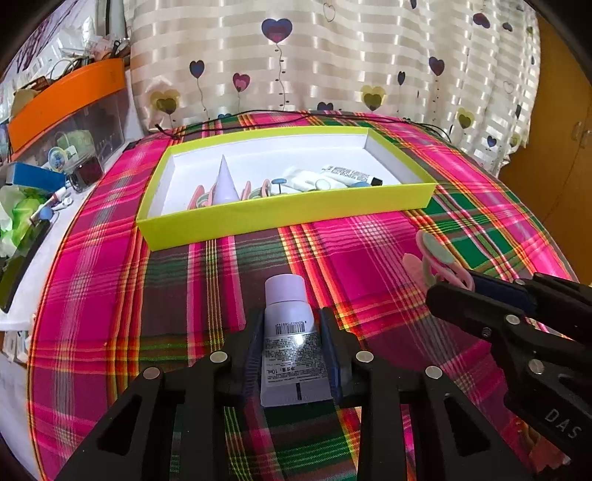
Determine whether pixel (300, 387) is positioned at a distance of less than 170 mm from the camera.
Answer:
Yes
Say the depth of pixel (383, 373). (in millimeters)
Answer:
About 68 mm from the camera.
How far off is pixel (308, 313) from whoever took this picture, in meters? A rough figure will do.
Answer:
The depth is 0.12 m.
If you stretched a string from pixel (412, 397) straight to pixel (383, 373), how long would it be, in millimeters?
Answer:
~16 mm
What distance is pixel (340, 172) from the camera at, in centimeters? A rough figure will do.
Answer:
Its depth is about 22 cm.
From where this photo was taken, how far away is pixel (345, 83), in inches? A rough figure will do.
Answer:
Roughly 17 in.
